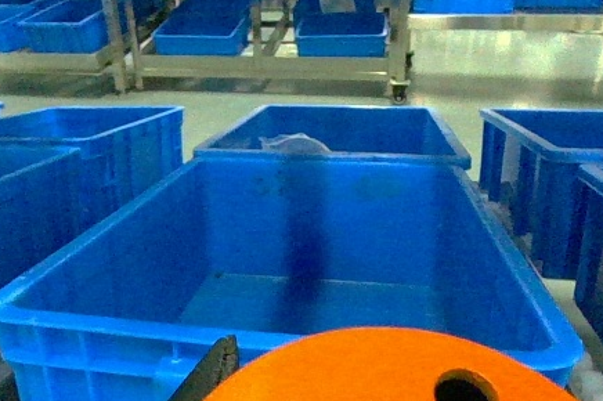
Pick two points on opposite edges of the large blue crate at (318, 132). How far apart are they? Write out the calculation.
True size ≈ 34.4 cm
Opposite edges: (228, 128), (456, 139)
Apparent size = sqrt((456 - 228)^2 + (139 - 128)^2) = 228 px
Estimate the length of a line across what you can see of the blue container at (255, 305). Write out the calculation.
True size ≈ 36.1 cm
Opposite edges: (15, 373), (506, 235)
Apparent size = sqrt((506 - 15)^2 + (373 - 235)^2) = 510 px
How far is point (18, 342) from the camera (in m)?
0.312
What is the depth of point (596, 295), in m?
0.618
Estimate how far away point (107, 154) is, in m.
0.842
